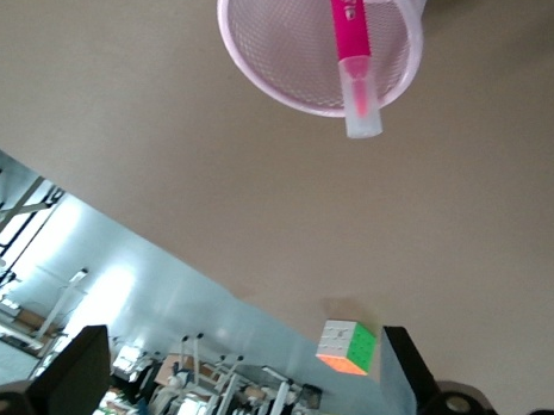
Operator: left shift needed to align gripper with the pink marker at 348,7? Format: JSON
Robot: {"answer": false}
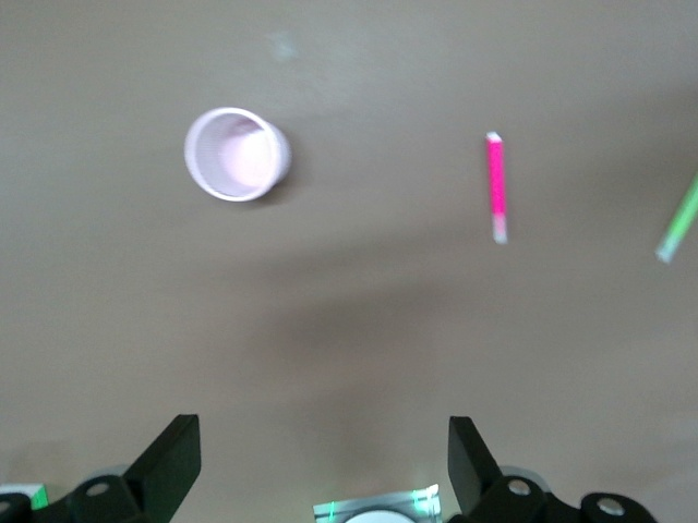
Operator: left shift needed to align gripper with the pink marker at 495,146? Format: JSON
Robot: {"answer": false}
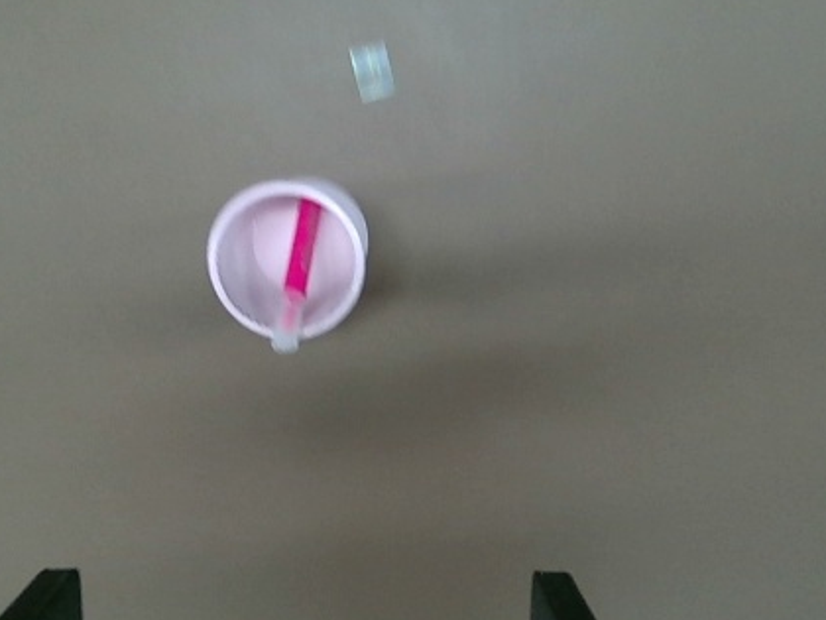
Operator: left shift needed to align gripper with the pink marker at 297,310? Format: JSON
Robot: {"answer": true}
